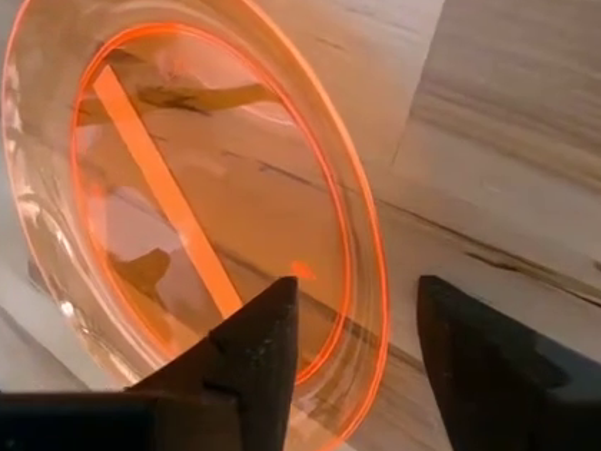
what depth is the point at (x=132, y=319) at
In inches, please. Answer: about 7.6 inches
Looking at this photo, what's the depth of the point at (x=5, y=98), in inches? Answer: about 7.6 inches
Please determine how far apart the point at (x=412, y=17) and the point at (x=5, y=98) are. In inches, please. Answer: about 7.0 inches
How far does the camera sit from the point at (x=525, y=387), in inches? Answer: about 2.5 inches
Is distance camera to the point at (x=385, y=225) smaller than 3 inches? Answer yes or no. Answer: no
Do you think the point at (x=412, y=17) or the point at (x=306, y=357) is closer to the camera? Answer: the point at (x=412, y=17)
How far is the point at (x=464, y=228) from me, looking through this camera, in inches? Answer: about 3.9 inches
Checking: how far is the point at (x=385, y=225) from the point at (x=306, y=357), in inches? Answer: about 2.1 inches
